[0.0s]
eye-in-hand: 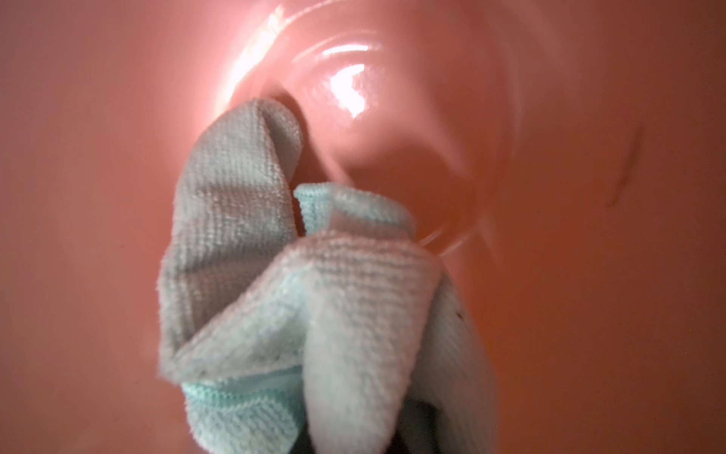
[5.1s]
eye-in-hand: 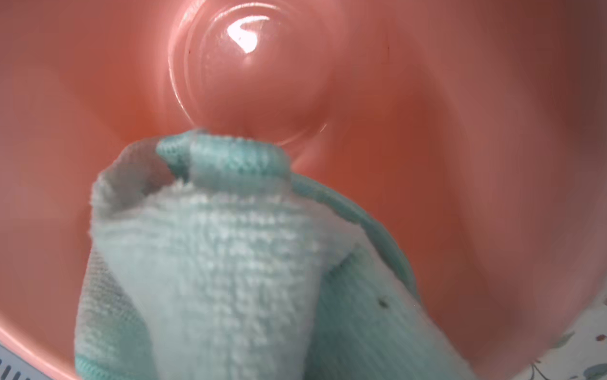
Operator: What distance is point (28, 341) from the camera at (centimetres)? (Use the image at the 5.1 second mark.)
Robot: About 11.1 cm
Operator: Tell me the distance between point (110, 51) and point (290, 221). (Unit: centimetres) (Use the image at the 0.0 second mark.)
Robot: About 9.7 cm
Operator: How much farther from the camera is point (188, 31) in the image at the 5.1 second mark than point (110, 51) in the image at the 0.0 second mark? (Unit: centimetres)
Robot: 9.8 cm
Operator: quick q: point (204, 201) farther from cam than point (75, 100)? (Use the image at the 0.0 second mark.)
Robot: No
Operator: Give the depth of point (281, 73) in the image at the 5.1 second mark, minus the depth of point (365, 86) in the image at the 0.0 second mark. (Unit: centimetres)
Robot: 10.6 cm
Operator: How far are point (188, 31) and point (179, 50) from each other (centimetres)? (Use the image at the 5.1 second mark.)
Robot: About 1.2 cm
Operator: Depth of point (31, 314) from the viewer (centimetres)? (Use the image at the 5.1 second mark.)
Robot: About 11.5 cm
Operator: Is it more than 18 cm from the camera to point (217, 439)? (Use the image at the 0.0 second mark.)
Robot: No
